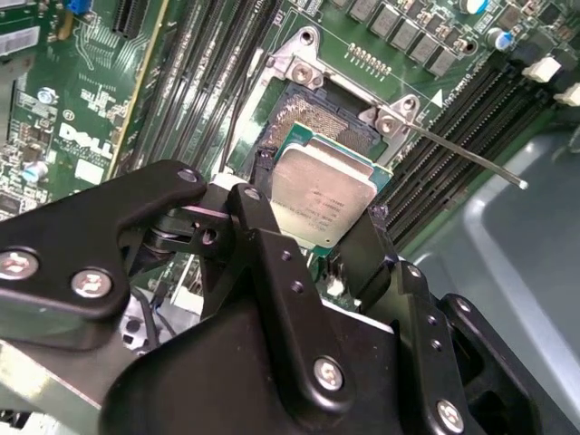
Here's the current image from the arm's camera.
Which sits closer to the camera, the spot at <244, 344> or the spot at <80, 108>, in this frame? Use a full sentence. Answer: In the depth comparison of the spot at <244, 344> and the spot at <80, 108>, the closer one is the spot at <244, 344>.
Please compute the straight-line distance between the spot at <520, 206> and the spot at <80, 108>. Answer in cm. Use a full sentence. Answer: The distance from the spot at <520, 206> to the spot at <80, 108> is 21.6 centimeters.
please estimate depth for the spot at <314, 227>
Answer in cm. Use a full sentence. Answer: The photo places the spot at <314, 227> at a depth of 15.5 centimeters.
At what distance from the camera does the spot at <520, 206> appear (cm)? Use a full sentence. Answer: Seen from the camera, the spot at <520, 206> lies at a depth of 17.0 centimeters.
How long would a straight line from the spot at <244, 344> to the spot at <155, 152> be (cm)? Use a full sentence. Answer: The distance separating the spot at <244, 344> and the spot at <155, 152> is roughly 13.9 centimeters.
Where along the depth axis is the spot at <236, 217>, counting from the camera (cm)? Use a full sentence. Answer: The spot at <236, 217> is at a depth of 10.5 centimeters.
